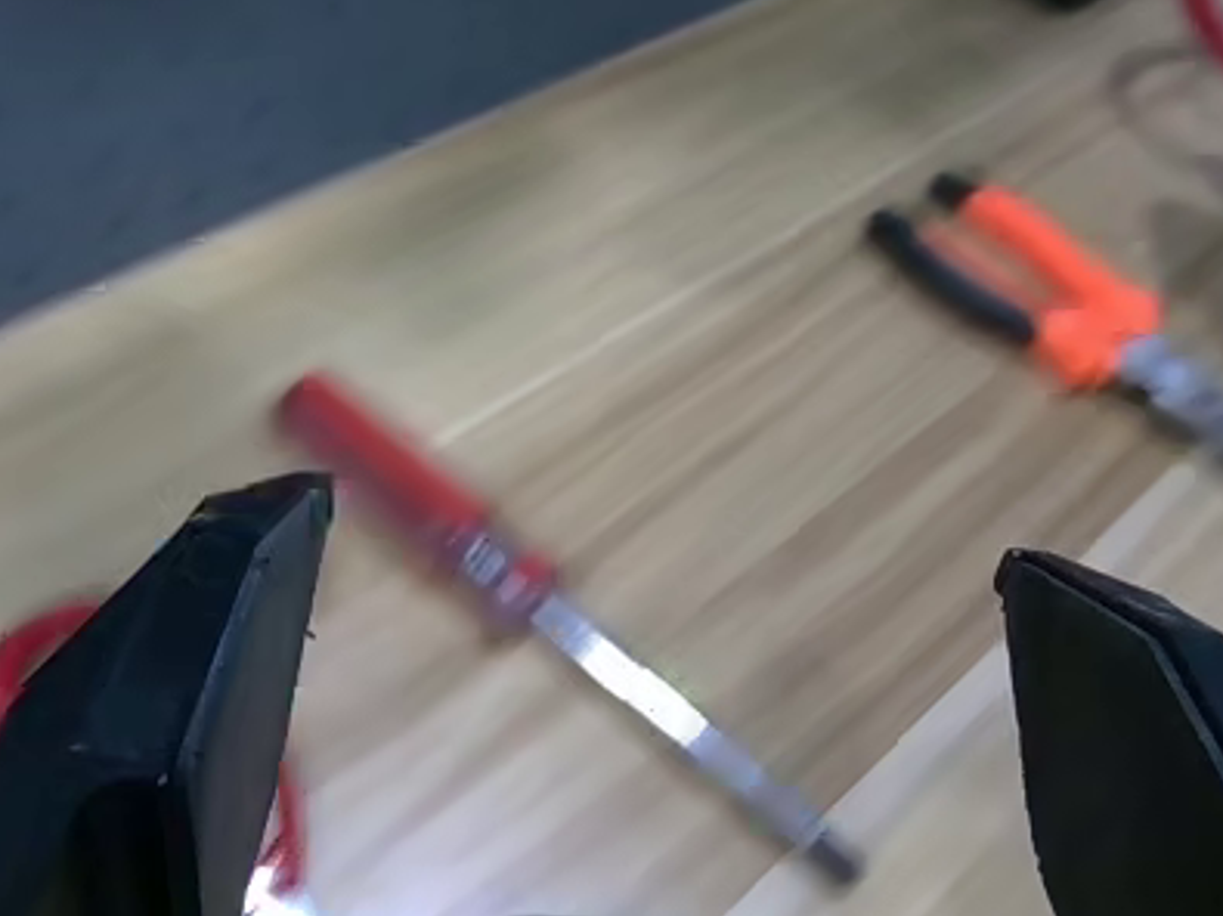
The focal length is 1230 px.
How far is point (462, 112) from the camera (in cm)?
40.2
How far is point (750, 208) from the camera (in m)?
0.398
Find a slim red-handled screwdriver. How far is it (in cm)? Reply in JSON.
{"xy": [425, 505], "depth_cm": 29.0}
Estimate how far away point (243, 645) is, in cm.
9.6
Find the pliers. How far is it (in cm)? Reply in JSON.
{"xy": [1091, 326], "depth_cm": 36.8}
